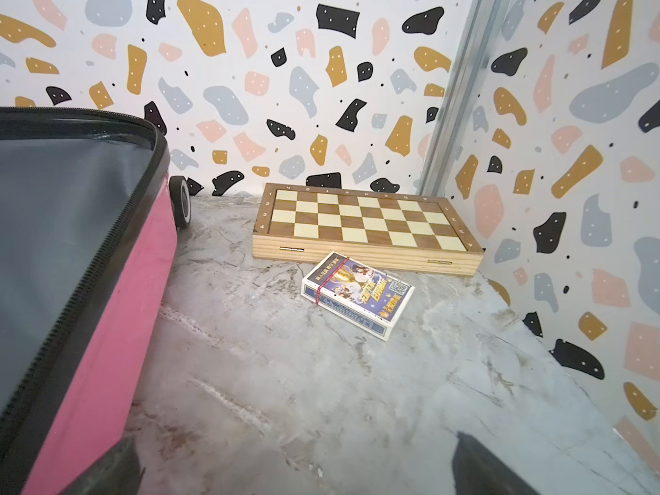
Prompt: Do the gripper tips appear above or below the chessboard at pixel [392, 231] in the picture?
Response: below

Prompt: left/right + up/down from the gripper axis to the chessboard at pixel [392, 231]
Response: 10.2 cm right, 3.0 cm down

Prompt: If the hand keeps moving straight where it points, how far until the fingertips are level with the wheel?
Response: 28.4 cm

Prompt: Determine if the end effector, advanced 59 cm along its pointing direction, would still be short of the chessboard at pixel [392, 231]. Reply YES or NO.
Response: NO

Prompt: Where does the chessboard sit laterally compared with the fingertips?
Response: 10.2 cm right

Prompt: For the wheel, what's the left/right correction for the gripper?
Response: 12.5 cm left

